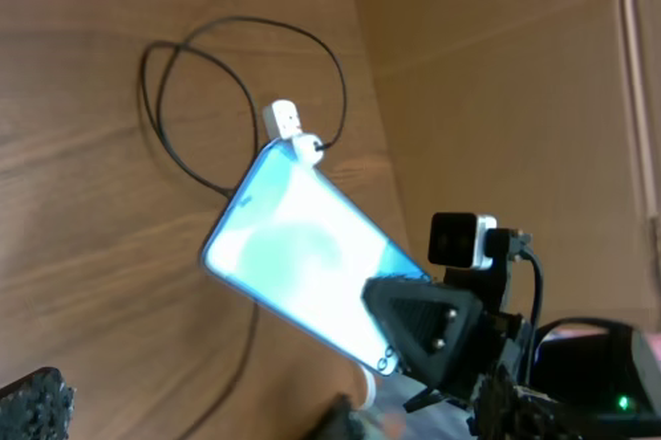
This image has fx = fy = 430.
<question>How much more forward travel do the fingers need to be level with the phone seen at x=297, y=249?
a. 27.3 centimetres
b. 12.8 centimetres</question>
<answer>b. 12.8 centimetres</answer>
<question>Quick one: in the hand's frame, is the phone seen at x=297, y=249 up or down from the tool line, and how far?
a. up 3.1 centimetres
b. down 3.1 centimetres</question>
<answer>b. down 3.1 centimetres</answer>
